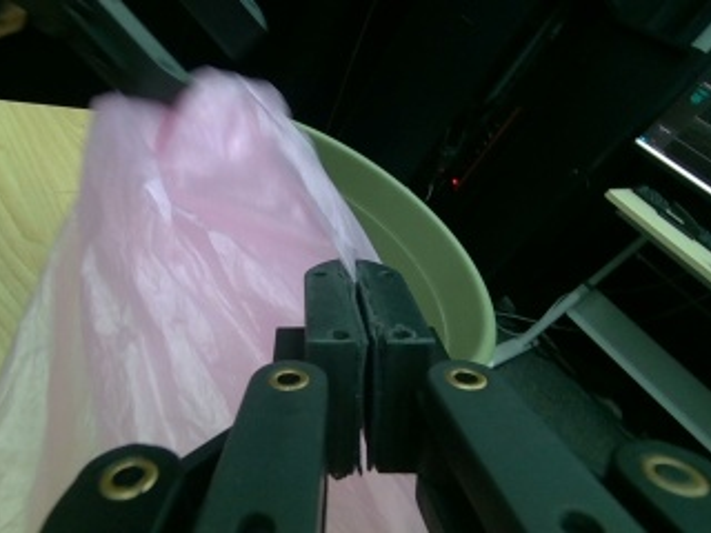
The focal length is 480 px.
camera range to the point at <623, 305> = 1.93 m
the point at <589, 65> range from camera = 1.74 m
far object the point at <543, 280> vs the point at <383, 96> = the point at <543, 280>
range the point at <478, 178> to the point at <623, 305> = 0.73 m
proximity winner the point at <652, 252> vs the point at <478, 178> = the point at <652, 252>
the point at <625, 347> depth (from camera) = 1.84 m
